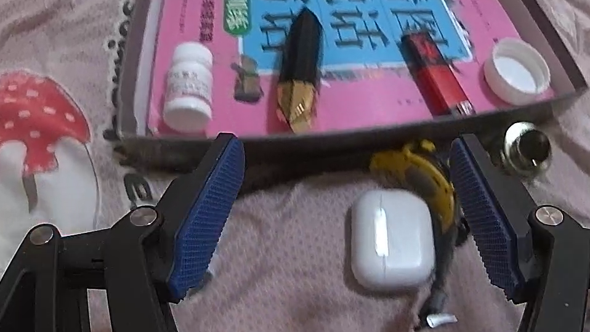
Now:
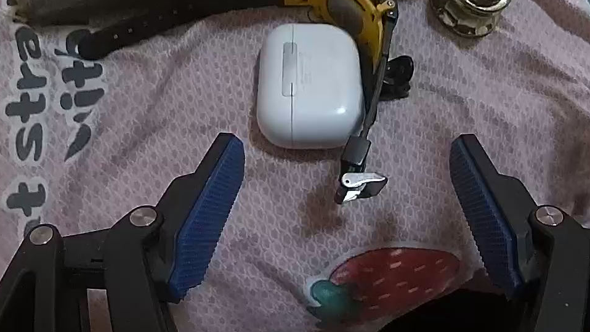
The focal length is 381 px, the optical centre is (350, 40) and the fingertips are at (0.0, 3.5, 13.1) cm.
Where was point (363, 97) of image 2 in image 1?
[435, 252]
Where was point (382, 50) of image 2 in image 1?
[453, 220]
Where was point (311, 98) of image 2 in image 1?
[396, 254]
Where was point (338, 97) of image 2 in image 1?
[416, 252]
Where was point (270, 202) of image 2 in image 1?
[358, 327]
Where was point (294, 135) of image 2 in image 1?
[383, 283]
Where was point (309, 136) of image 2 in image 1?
[393, 282]
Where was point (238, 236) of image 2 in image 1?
out of view
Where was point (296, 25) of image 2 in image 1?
[382, 192]
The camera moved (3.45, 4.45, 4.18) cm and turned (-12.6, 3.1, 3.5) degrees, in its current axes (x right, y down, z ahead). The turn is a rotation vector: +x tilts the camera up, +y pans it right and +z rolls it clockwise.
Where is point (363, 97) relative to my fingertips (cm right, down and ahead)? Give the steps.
In image 1: (435, 252)
Lens distortion: too large to triangulate
Estimated depth ~ 15.5 cm
Right of the camera = (x - centre x) * depth / focal length = (363 - 350) * 15.5 / 381 = 0.5 cm
Down from the camera = (y - centre y) * depth / focal length = (97 - 40) * 15.5 / 381 = 2.3 cm
Offset = (right, down, depth) - fingertips = (0.5, 2.3, 15.5) - (0.0, 3.5, 13.1) = (0.5, -1.2, 2.4) cm
If I closed now, would that point be between the fingertips? no
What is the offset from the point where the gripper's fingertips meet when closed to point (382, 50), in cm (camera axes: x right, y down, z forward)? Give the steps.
In image 1: (453, 220)
Lens distortion: too large to triangulate
Estimated depth ~ 15.8 cm
Right of the camera = (x - centre x) * depth / focal length = (382 - 350) * 15.8 / 381 = 1.3 cm
Down from the camera = (y - centre y) * depth / focal length = (50 - 40) * 15.8 / 381 = 0.4 cm
Offset = (right, down, depth) - fingertips = (1.3, 0.4, 15.8) - (0.0, 3.5, 13.1) = (1.3, -3.1, 2.7) cm
If I closed now, would that point be between the fingertips? no
